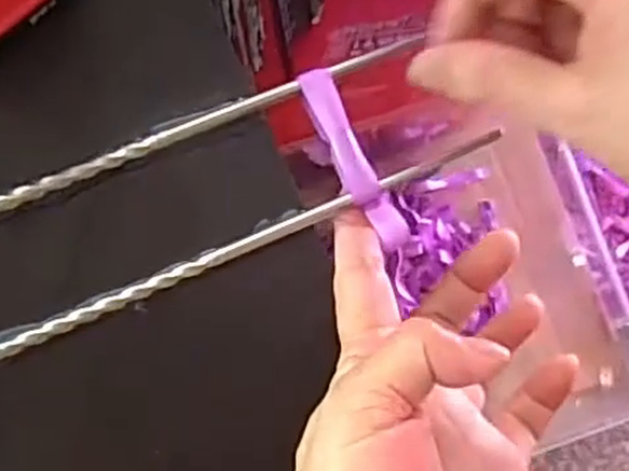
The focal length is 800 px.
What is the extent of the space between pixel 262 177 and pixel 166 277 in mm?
54

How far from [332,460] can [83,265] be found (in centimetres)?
12.0

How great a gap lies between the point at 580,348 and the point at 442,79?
62.6cm

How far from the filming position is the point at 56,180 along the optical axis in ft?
0.941

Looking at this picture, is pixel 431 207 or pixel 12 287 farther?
pixel 431 207

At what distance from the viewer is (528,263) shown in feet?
2.734

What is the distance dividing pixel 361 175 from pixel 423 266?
1.685 ft

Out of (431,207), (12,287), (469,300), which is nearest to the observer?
(12,287)

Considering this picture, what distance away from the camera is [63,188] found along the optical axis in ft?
0.946

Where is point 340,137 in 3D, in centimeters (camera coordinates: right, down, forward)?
(0.8, -3.5, 30.6)

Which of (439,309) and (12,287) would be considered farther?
(439,309)

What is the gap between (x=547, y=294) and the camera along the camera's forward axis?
83.6cm

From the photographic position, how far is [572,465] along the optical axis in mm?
1097

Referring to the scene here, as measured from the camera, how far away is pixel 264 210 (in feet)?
1.001

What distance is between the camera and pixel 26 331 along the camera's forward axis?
0.899ft

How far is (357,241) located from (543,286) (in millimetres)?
574

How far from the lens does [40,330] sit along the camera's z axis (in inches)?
10.80

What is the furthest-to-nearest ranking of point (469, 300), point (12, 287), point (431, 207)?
point (431, 207), point (469, 300), point (12, 287)

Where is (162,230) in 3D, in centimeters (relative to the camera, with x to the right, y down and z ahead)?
(-5.8, -0.1, 29.8)

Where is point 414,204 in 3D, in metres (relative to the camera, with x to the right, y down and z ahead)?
(0.094, -0.027, 0.815)

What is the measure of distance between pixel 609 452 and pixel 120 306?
38.60 inches

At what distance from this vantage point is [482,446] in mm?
273

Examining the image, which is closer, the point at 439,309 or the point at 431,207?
the point at 439,309
